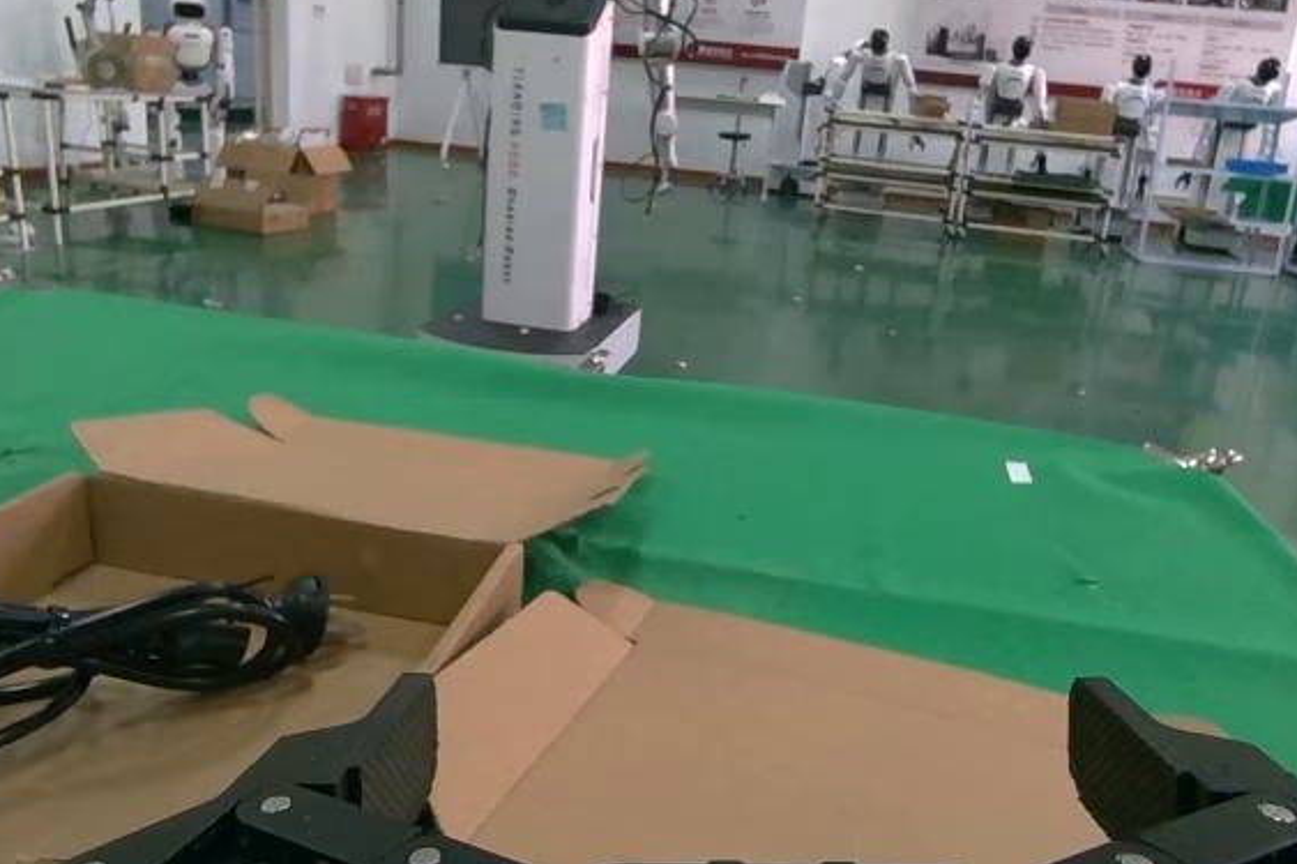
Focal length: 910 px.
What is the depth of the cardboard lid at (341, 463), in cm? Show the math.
Physical span ≈ 32.5 cm
Edges: (80, 422), (606, 505)
Apparent span = √((606 − 80)² + (505 − 422)²) = 533 px
Depth = focal length × physical span / apparent span = 910 × 32.5 / 533 = 55.5 cm
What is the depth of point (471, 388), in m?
0.79
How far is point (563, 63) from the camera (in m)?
2.45
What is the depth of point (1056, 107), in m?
5.86
